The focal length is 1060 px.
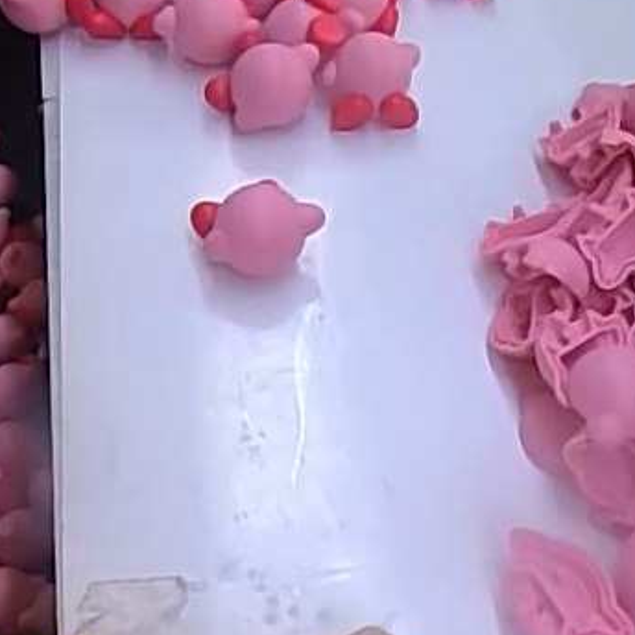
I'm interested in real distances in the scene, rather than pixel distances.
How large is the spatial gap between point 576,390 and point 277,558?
9.4cm

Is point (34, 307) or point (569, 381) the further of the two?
point (34, 307)

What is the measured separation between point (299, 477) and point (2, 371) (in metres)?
0.339

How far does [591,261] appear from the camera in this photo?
12.82 inches

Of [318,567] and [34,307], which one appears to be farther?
[34,307]

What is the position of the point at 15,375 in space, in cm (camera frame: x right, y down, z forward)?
(-16.7, 3.2, 60.2)

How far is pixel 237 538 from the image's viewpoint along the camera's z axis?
0.963 ft

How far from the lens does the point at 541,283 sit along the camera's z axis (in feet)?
1.079

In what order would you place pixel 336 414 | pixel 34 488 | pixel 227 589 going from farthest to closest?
1. pixel 34 488
2. pixel 336 414
3. pixel 227 589

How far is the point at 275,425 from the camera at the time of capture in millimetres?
315

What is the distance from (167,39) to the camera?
0.407 meters

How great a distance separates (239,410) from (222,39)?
164mm

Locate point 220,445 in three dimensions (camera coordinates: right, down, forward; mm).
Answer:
(-28, 37, 311)

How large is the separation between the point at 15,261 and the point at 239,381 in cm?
37.5

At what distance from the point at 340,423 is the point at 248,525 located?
0.042m

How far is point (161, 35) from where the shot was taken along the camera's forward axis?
1.335ft

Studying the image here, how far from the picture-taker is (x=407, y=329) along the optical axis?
1.111 feet

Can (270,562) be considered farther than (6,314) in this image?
No

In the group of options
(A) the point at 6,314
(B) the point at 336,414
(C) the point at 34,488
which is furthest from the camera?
(A) the point at 6,314

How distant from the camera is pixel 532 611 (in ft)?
0.893

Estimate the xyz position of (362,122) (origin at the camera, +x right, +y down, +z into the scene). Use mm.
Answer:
(16, -71, 383)

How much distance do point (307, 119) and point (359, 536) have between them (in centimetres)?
16.2

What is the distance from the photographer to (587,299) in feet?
1.062
